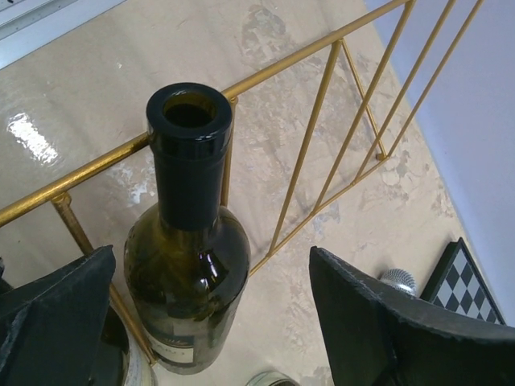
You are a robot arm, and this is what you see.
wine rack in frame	Yes.
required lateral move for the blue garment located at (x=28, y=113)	Not in view.
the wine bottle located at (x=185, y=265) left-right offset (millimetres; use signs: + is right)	-14
